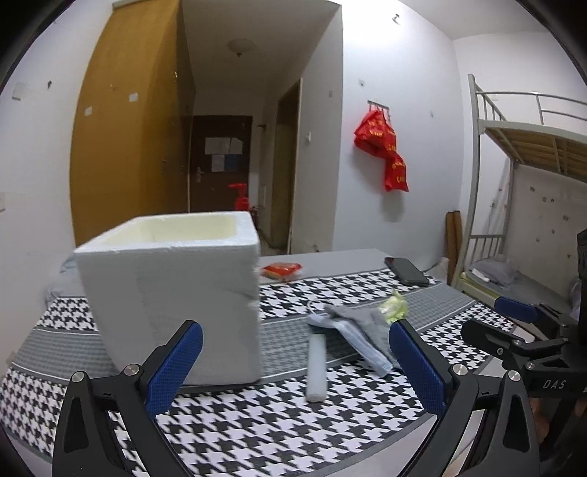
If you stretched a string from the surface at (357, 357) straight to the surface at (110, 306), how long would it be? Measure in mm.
roughly 291 millimeters

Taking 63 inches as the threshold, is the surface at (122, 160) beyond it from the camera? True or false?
false

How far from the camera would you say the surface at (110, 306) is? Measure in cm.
roughly 14.9 centimeters

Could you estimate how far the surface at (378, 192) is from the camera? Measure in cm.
roughly 153.8 centimeters

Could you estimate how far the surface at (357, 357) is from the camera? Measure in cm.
roughly 27.1 centimeters

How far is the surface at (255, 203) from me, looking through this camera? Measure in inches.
roughly 152.9 inches

